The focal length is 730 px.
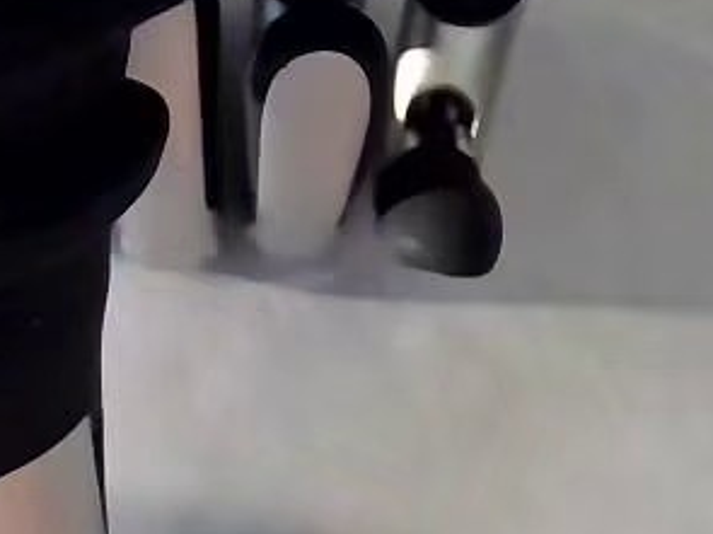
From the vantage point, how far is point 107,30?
5.4cm

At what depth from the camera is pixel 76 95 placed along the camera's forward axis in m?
0.053

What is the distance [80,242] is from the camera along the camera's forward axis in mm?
56

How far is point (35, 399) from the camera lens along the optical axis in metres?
0.057

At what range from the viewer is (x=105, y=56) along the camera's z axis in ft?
0.181

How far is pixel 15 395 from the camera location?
56mm
